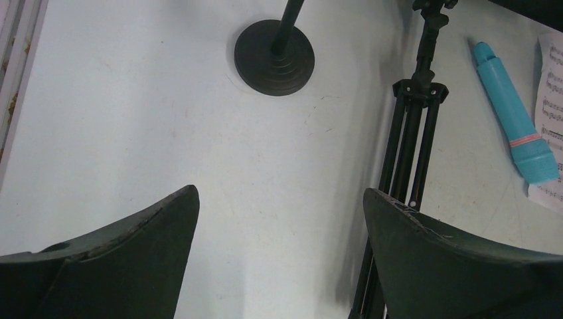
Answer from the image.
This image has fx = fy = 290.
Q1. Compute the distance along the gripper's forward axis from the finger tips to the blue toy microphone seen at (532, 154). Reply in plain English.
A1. Roughly 0.183 metres.

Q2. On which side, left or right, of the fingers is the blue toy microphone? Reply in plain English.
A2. Right, judging by the image.

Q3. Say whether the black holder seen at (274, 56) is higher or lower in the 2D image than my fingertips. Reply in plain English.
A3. In the 2D image, the black holder seen at (274, 56) appears higher than the fingertips.

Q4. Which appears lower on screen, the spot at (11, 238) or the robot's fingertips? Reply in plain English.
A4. The spot at (11, 238) is lower in the 2D image.

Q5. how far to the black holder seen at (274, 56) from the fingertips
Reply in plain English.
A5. The fingertips are 0.282 metres from the black holder seen at (274, 56).

